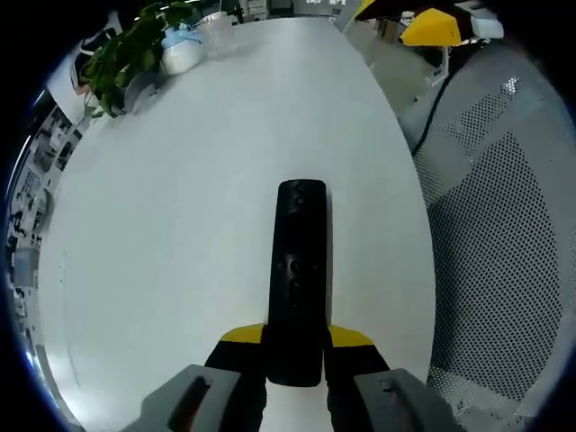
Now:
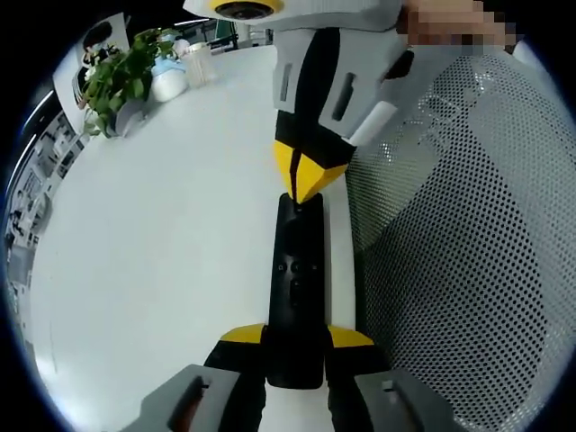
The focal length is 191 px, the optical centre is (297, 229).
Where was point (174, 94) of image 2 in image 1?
[188, 65]
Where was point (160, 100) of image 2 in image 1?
[173, 72]
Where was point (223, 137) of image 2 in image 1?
[272, 109]
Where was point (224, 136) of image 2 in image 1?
[273, 108]
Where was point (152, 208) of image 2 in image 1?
[194, 192]
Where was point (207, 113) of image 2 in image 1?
[240, 83]
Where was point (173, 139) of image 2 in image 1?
[203, 111]
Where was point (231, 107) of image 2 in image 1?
[269, 78]
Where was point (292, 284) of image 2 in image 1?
moved
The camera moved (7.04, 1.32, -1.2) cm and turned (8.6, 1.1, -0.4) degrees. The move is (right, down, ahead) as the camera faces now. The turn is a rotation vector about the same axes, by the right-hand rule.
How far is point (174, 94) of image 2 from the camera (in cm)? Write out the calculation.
In image 1: (188, 65)
Lens distortion: too large to triangulate
Depth by eye ≈ 35.2 cm
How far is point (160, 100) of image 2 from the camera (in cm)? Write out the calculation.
In image 1: (173, 72)
Lens distortion: too large to triangulate
Depth by eye ≈ 35.2 cm
